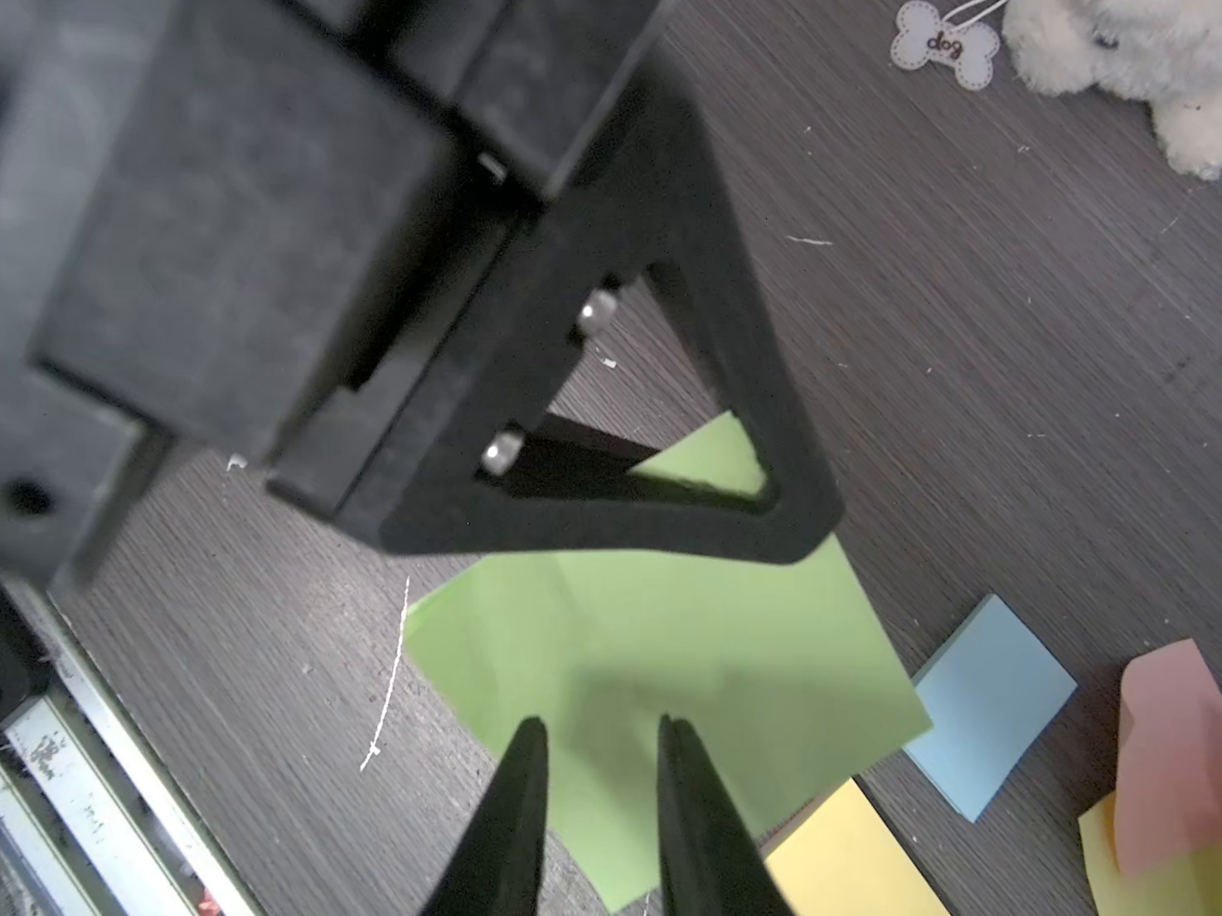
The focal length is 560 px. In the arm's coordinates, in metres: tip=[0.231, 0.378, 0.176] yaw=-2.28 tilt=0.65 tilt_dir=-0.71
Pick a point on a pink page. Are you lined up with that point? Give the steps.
Pink page: pixel (1186, 807)
Going straight down, the gripper lands at: (617, 727)
Gap right in the image ≈ 0.242 m
Gap up in the image ≈ -0.068 m
Image right, in the arm's axes = (cos(yaw), sin(yaw)) = (cos(-2.28), sin(-2.28)) = (-0.651, -0.759)
Image up, in the arm's axes = (-sin(yaw), cos(yaw)) = (0.759, -0.651)
Move = gap right * image right + gap up * image up = 0.242 * (-0.651, -0.759) + (-0.068) * (0.759, -0.651) = (-0.209, -0.139) m
New position = tip + move = (0.231, 0.378) + (-0.209, -0.139) = (0.022, 0.239) m
Distance to move = sqrt((-0.209)^2 + (-0.139)^2) = 0.251 m
Lined up (within 0.02 m)? 0.251 >= 0.02, so no
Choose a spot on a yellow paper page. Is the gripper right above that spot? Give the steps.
Yellow paper page: pixel (844, 869)
Going straight down, the gripper lands at: (617, 727)
Gap right in the image ≈ 0.097 m
Gap up in the image ≈ -0.095 m
Image right, in the arm's axes = (cos(yaw), sin(yaw)) = (cos(-2.28), sin(-2.28)) = (-0.651, -0.759)
Image up, in the arm's axes = (-sin(yaw), cos(yaw)) = (0.759, -0.651)
Move = gap right * image right + gap up * image up = 0.097 * (-0.651, -0.759) + (-0.095) * (0.759, -0.651) = (-0.135, -0.012) m
New position = tip + move = (0.231, 0.378) + (-0.135, -0.012) = (0.096, 0.366) m
Distance to move = sqrt((-0.135)^2 + (-0.012)^2) = 0.136 m
Lined up (within 0.02 m)? 0.136 >= 0.02, so no
